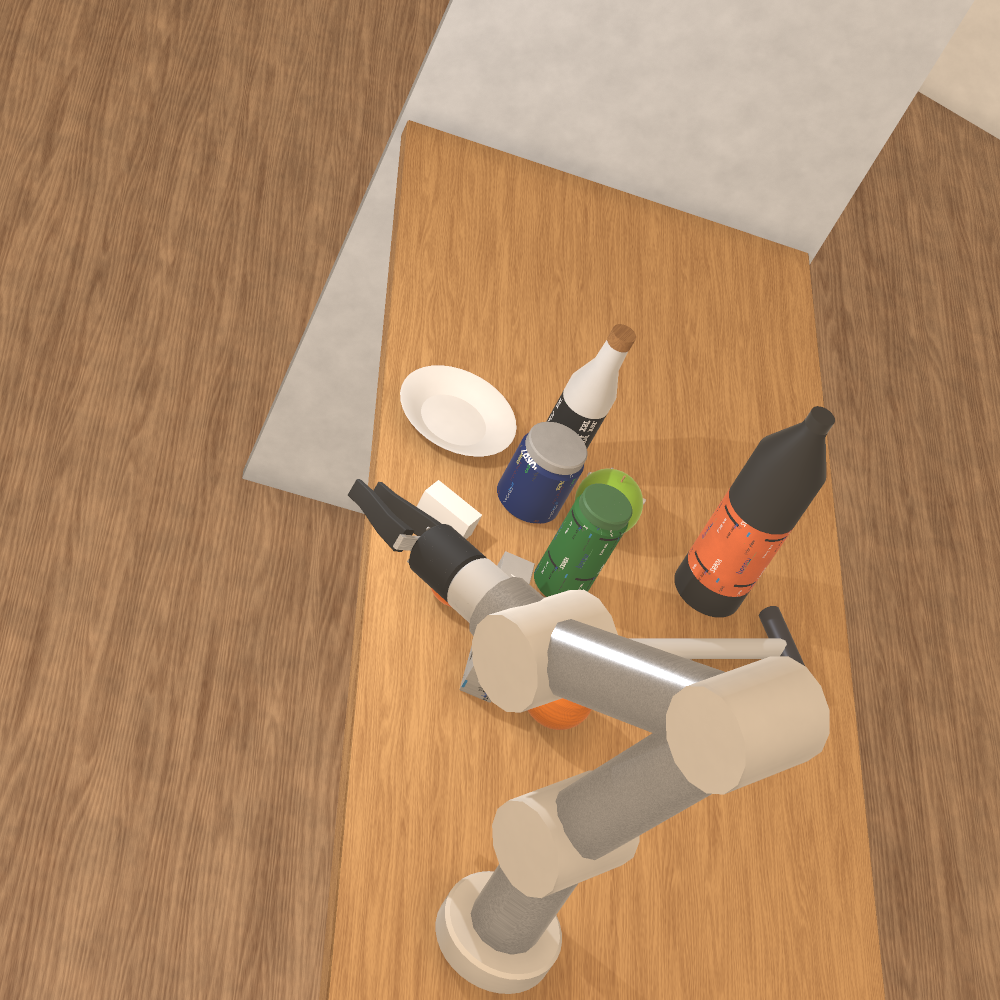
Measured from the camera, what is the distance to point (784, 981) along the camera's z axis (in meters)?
2.522

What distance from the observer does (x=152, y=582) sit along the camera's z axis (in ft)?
11.806

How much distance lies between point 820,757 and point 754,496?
0.316 m

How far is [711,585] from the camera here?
9.279ft

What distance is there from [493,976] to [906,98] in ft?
4.876

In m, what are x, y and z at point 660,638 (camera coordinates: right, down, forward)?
(0.187, 0.161, 2.769)

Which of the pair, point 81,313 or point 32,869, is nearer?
point 32,869

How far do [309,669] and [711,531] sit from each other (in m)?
0.983

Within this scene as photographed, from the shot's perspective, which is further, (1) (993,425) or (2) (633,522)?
(1) (993,425)

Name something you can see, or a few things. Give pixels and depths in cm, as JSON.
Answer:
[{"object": "jar", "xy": [584, 540], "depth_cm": 270.0}]

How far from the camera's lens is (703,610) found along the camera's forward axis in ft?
9.369

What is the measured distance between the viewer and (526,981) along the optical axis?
2364 millimetres

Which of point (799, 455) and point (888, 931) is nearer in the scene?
point (799, 455)

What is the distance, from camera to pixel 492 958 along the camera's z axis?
235.5cm

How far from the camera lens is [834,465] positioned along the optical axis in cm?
441.4

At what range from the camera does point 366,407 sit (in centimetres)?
370.1

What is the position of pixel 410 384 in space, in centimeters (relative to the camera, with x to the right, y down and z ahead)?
(-11.0, -14.2, 291.4)

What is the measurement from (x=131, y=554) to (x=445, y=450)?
899mm
